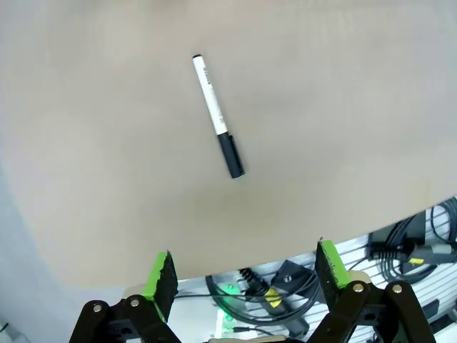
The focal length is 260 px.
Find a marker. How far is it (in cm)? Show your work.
Pixel: (217, 118)
Endpoints: (196, 55), (239, 177)
Apparent size = sqrt((239 - 196)^2 + (177 - 55)^2) = 129 px
Actual size: about 13.9 cm
Distance = focal length * actual size / apparent size = 260 * 13.9 / 129 = 28.0 cm
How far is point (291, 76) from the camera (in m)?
0.256
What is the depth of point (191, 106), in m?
0.273
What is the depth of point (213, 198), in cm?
29.8
